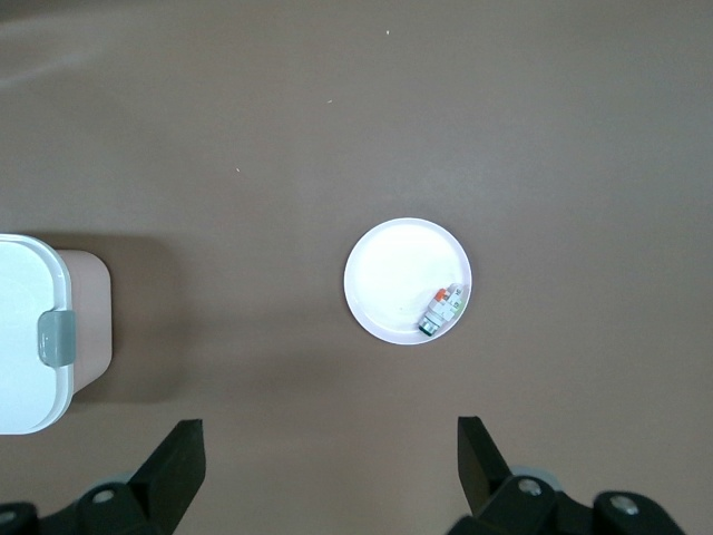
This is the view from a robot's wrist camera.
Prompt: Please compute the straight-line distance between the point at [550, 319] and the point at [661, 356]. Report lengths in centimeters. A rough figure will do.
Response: The distance is about 18 centimeters.

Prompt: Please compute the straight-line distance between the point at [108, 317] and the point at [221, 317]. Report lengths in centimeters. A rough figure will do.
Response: The distance is about 16 centimeters.

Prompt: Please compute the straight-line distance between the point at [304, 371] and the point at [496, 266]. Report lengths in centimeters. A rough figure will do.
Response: The distance is about 33 centimeters.

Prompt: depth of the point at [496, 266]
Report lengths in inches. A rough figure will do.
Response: Approximately 25 inches.

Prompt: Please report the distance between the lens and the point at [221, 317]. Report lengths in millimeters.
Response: It's roughly 651 millimeters from the lens.

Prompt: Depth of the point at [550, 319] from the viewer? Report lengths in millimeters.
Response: The point at [550, 319] sits about 642 millimeters away.

